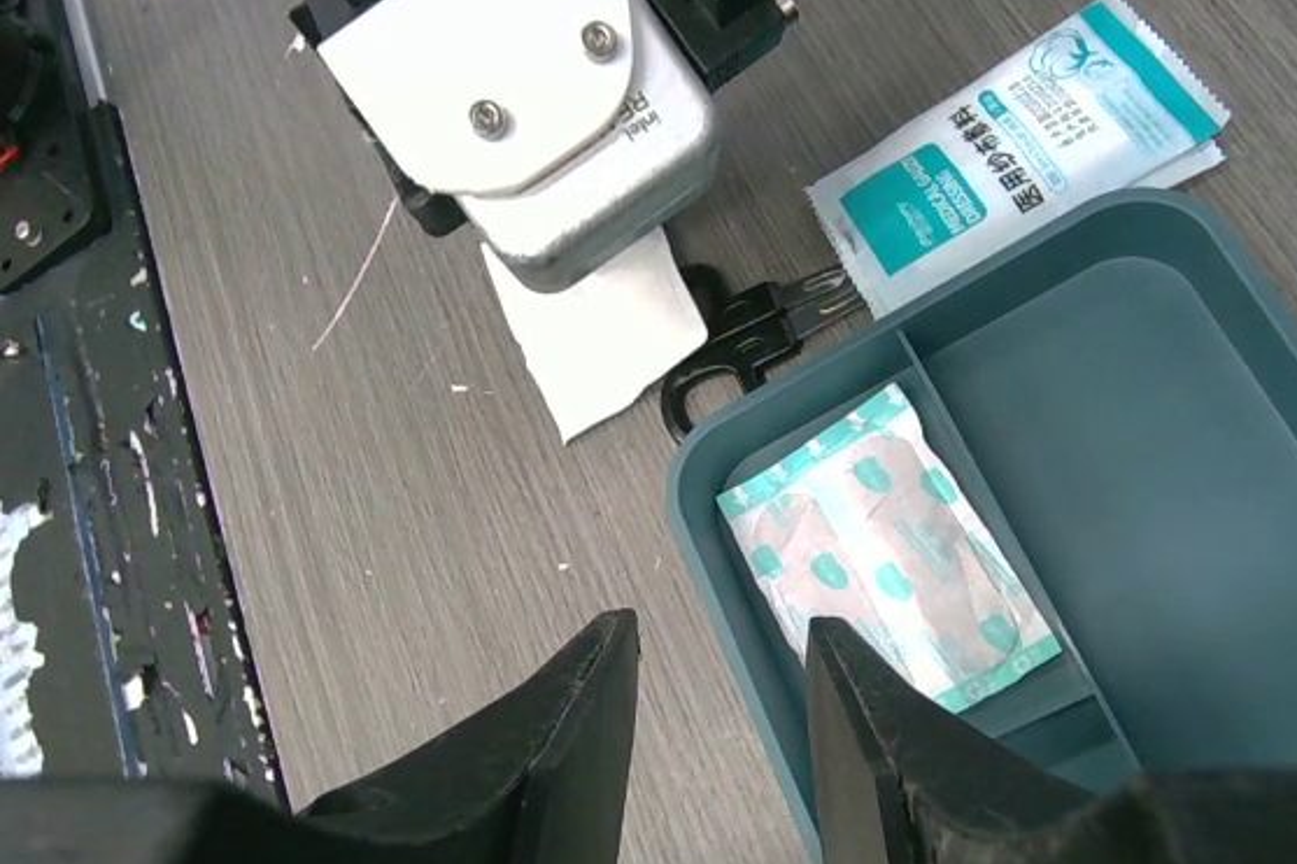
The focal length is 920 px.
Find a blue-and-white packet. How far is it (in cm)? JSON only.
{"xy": [1095, 112], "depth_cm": 24.9}
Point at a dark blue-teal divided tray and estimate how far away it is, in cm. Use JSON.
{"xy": [1249, 585], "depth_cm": 22.4}
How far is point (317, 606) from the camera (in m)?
0.325
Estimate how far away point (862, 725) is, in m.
0.095
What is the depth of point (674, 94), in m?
0.138
